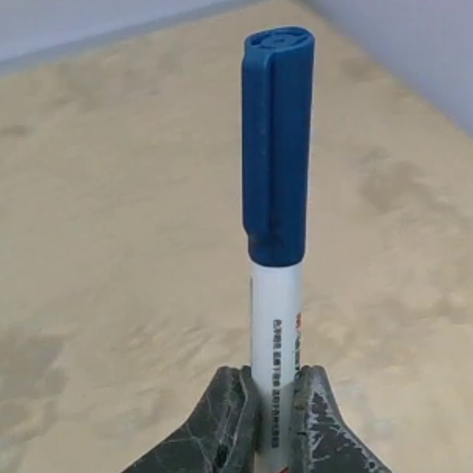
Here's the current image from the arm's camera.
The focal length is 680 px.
Operator: Compute the real length of the dark blue pen cap. (Unit: millimeters) Say it as you would aloud.
Robot: forty-two millimetres
Operator: Give your best guess for how wide the dark blue pen cap is. (Unit: millimeters) Say it as you would aloud.
Robot: eleven millimetres
